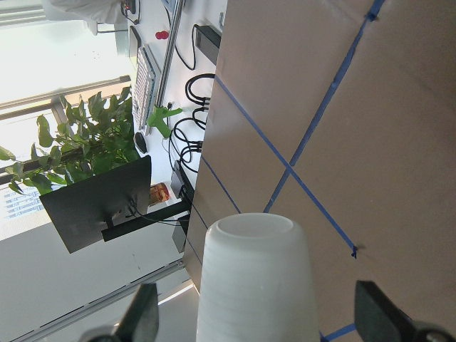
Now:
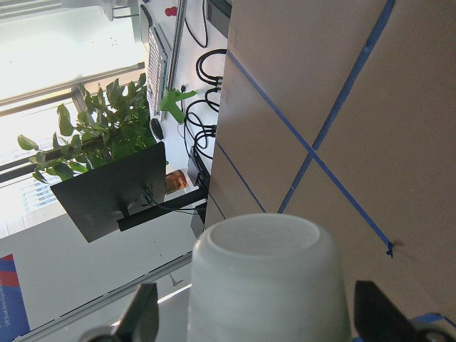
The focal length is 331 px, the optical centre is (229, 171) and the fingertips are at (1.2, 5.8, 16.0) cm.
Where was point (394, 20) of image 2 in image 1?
[355, 64]
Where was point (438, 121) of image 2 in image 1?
[390, 145]
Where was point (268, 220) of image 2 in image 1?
[257, 217]
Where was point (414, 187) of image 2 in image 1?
[373, 198]
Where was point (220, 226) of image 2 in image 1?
[223, 221]
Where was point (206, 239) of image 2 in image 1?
[215, 227]
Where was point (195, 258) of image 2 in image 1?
[208, 241]
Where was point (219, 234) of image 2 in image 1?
[224, 224]
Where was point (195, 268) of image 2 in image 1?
[208, 247]
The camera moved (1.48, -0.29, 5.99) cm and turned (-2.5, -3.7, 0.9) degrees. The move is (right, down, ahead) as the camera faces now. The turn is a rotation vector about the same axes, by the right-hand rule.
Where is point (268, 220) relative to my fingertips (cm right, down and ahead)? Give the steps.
In image 1: (257, 217)
Lens distortion: small
With the camera's turn undone = (257, 217) rotated by (2.5, 3.7, -0.9) degrees = (279, 202)
Disparity in y = 202 - 220 = -18 px
Pixels from centre = 202 - 171 = 31 px
Depth = (focal length · move down - pixels from centre · move ahead) / disparity = (331 · (-0.29) - 31 · 5.99) / (-18) = (-95.99 - 185.69) / (-18) = -281.68 / (-18) = 15.6 cm
Right of the camera = (x - centre x) · depth / focal length = (268 - 229) · 15.6 / 331 = 1.8 cm
Down from the camera = (y - centre y) · depth / focal length = (220 - 171) · 15.6 / 331 = 2.3 cm
From the fingertips = (right, down, depth) - fingertips = (1.8, 2.3, 15.6) - (1.2, 5.8, 16.0) = (0.6, -3.5, -0.4) cm
Would the fingertips close on that exact spot? no
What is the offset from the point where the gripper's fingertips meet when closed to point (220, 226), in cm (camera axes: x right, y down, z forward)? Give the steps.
In image 1: (223, 221)
Lens distortion: small
With the camera's turn undone = (223, 221) rotated by (2.5, 3.7, -0.9) degrees = (245, 206)
Disparity in x = 245 - 220 = 25 px
Pixels from centre = 245 - 229 = 16 px
Depth = (focal length · move right - pixels from centre · move ahead) / disparity = (331 · 1.48 - 16 · 5.99) / 25 = (489.88 - 95.84) / 25 = 394.04 / 25 = 15.8 cm
Right of the camera = (x - centre x) · depth / focal length = (220 - 229) · 15.8 / 331 = -0.4 cm
Down from the camera = (y - centre y) · depth / focal length = (226 - 171) · 15.8 / 331 = 2.6 cm
From the fingertips = (right, down, depth) - fingertips = (-0.4, 2.6, 15.8) - (1.2, 5.8, 16.0) = (-1.6, -3.2, -0.2) cm
Would the fingertips close on that exact spot? no
